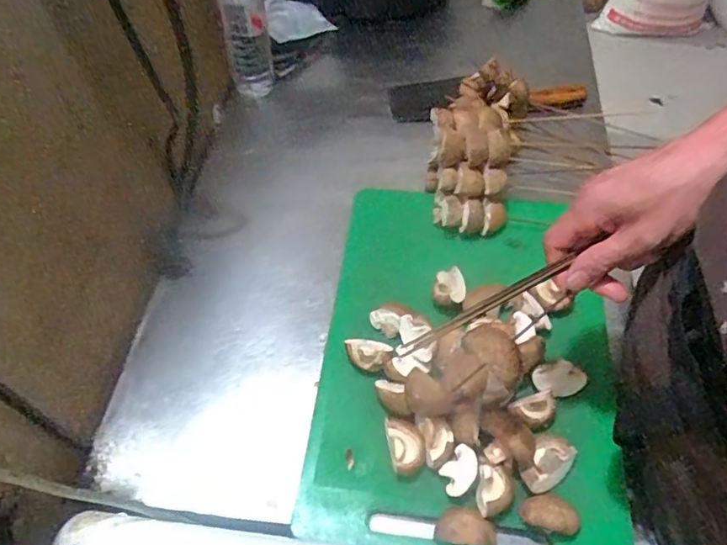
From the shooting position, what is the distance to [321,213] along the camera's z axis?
78.7 centimetres

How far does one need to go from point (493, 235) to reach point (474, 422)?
27.2cm

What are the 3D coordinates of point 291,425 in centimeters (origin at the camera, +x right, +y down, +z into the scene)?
(-8.3, 17.7, 62.6)

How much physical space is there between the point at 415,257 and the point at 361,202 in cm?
10.4

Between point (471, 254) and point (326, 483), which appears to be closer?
point (326, 483)

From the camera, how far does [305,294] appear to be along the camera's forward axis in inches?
27.50

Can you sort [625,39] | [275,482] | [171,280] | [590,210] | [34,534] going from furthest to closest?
1. [625,39]
2. [171,280]
3. [275,482]
4. [34,534]
5. [590,210]

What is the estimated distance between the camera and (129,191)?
675 mm

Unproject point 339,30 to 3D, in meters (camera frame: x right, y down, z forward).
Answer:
(-0.042, -0.427, 0.983)

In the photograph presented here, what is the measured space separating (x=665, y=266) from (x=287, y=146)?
60.0 centimetres

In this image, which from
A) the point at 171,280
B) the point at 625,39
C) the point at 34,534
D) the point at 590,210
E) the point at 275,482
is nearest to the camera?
the point at 590,210

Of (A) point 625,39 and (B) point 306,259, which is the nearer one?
(B) point 306,259

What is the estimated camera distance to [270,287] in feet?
2.330

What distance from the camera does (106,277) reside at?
65.4 cm

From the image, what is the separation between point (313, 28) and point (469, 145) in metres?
0.420

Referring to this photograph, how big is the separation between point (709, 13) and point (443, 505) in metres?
2.408

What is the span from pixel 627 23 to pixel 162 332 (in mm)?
2254

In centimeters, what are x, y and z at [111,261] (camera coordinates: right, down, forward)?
(-30.4, -1.2, 66.5)

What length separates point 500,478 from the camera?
0.514 metres

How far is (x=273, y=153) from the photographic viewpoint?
851 mm

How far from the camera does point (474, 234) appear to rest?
2.318ft

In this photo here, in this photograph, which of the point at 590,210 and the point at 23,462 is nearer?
the point at 590,210

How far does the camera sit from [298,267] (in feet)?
2.402
